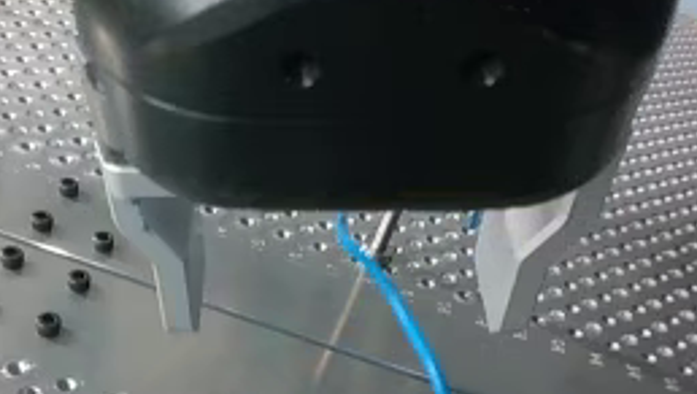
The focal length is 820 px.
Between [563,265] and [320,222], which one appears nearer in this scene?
[320,222]

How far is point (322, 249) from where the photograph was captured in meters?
0.427

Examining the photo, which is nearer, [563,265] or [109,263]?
[109,263]

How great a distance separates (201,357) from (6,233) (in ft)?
0.359

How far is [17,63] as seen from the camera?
0.481 metres

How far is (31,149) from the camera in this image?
418 mm

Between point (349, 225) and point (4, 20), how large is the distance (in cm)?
26.2

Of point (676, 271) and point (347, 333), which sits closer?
point (347, 333)

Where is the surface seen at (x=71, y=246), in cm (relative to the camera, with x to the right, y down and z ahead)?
(-12.8, 2.3, 37.0)

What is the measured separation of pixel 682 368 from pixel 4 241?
0.346 m

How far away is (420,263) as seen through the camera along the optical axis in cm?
44.4

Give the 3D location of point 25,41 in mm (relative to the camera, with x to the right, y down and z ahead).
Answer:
(-199, -96, 503)

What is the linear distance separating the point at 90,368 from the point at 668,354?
0.992 feet

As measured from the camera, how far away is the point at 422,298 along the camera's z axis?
0.420 m

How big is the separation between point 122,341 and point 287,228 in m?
0.126

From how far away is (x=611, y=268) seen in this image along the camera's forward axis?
1.638ft

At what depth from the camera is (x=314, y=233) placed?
1.431ft

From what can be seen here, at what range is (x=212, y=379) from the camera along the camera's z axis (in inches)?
13.08

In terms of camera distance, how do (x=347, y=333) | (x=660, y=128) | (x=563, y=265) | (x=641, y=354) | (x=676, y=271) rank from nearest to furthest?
(x=347, y=333)
(x=641, y=354)
(x=563, y=265)
(x=676, y=271)
(x=660, y=128)

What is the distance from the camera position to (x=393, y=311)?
1.324ft

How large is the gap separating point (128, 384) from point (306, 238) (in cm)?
14.2

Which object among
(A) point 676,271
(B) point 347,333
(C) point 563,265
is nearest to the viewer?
(B) point 347,333

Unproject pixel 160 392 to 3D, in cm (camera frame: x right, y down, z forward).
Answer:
(-7.5, 7.8, 31.7)
